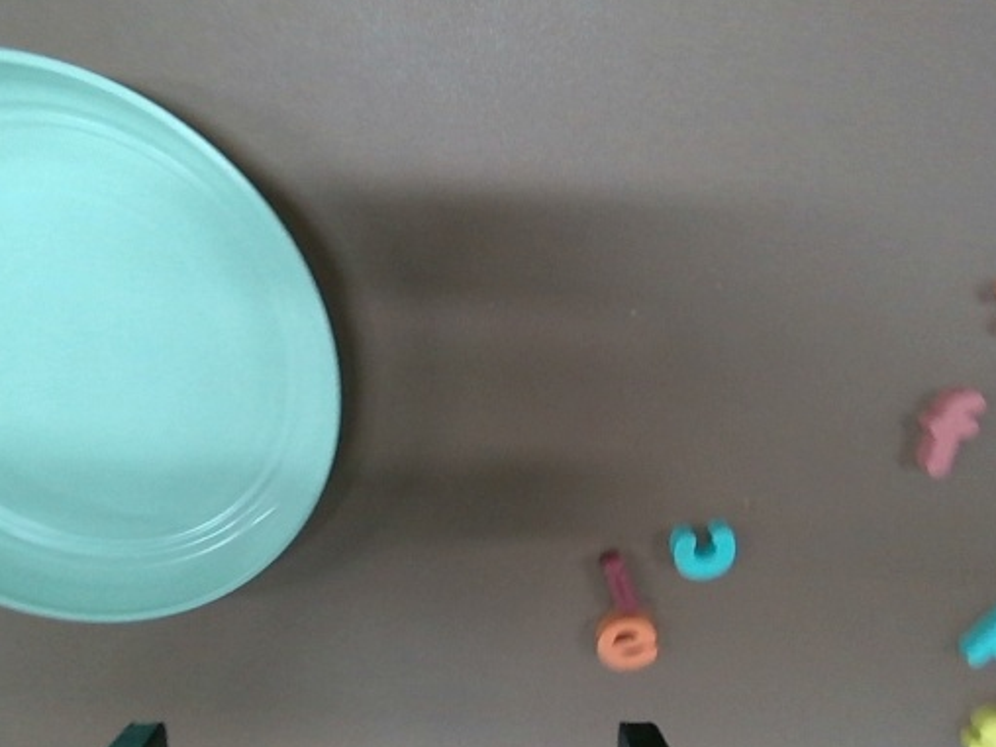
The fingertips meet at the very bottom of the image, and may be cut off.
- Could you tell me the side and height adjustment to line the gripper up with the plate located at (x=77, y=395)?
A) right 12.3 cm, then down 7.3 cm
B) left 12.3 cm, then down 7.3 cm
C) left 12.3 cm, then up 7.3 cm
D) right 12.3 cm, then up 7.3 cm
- C
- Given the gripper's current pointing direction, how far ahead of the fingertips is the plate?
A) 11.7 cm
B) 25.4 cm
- A
